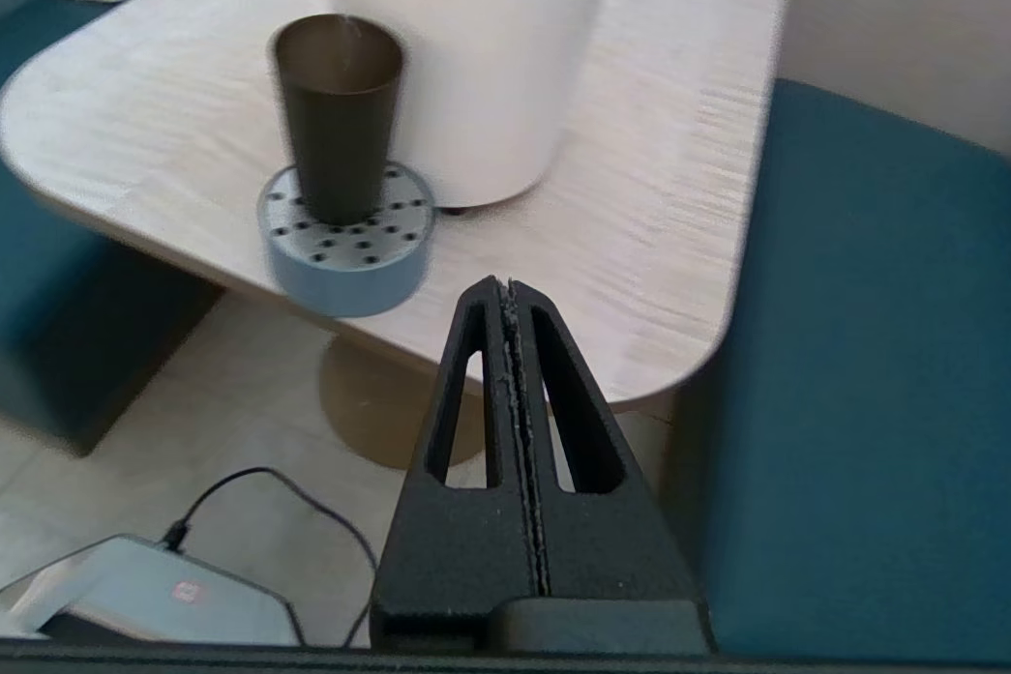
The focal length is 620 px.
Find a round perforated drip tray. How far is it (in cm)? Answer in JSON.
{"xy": [350, 269], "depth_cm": 40.5}
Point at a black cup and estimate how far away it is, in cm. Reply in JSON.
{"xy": [338, 53], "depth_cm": 38.1}
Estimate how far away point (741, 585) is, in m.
0.65
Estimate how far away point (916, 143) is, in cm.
115.6
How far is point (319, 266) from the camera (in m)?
0.40
